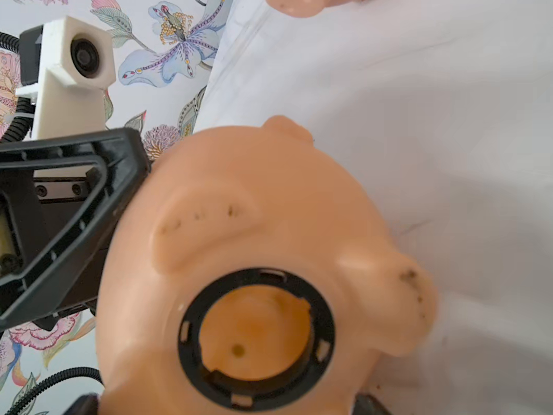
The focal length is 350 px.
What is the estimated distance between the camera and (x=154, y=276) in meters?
0.079

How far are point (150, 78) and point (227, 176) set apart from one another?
0.547m

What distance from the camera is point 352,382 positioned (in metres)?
0.099

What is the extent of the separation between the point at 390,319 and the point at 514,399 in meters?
0.039

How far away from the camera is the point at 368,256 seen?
90 millimetres

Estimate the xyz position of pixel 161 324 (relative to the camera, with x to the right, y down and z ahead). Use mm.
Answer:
(-28, 26, 80)

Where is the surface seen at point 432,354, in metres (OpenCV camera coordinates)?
(0.049, 0.044, 0.119)

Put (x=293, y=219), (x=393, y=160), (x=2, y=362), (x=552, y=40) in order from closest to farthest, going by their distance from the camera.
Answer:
1. (x=293, y=219)
2. (x=552, y=40)
3. (x=393, y=160)
4. (x=2, y=362)

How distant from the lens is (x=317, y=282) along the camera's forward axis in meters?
0.087

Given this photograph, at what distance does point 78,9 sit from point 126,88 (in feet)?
0.407

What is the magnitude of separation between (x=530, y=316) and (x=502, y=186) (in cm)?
3.6

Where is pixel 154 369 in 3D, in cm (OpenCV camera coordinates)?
(-3.1, 3.8, 8.2)

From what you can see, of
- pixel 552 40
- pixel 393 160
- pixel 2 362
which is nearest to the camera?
pixel 552 40

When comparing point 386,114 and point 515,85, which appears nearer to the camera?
point 515,85

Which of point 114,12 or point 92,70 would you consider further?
point 114,12

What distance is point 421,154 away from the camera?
0.145 meters

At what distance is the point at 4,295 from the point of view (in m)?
0.102

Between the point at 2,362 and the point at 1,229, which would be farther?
the point at 2,362

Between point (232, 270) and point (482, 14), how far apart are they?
128mm

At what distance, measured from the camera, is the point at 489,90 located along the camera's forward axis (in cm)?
12.9

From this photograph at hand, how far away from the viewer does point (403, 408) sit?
0.122 meters

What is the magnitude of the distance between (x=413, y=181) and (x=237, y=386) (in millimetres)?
98

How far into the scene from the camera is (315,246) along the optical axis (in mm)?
89
